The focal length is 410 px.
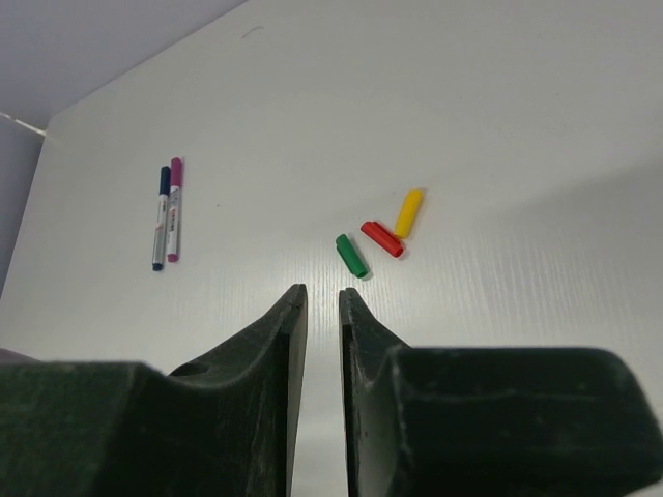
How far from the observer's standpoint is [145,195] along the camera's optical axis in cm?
54.5

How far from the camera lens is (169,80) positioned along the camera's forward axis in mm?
610

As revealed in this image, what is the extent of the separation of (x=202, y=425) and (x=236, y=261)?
0.386 metres

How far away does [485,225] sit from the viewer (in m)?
0.310

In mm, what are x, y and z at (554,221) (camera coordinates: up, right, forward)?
(17, 153, 287)

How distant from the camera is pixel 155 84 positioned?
24.67 inches

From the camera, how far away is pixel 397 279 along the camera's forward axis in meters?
0.330

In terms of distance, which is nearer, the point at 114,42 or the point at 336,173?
the point at 336,173

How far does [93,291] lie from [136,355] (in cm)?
14.1

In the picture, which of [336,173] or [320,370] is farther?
[336,173]

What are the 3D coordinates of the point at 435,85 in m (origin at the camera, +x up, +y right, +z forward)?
(0.147, 0.089, 0.373)

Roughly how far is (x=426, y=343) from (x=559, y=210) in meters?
0.135

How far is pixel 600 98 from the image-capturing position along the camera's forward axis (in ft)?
0.978

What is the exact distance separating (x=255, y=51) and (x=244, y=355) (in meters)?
0.530

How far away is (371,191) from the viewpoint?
370 mm

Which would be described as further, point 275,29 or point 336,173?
point 275,29

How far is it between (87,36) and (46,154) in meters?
0.247

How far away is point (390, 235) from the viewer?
34.1 cm

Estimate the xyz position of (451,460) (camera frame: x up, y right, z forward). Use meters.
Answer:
(-0.017, 0.009, 0.033)

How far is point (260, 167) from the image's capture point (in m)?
0.451

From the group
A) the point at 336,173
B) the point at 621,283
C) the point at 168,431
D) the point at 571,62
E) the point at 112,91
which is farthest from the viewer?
the point at 112,91

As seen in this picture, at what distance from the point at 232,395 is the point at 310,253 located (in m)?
0.325

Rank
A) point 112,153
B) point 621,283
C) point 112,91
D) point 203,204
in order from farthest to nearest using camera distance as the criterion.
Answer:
1. point 112,91
2. point 112,153
3. point 203,204
4. point 621,283
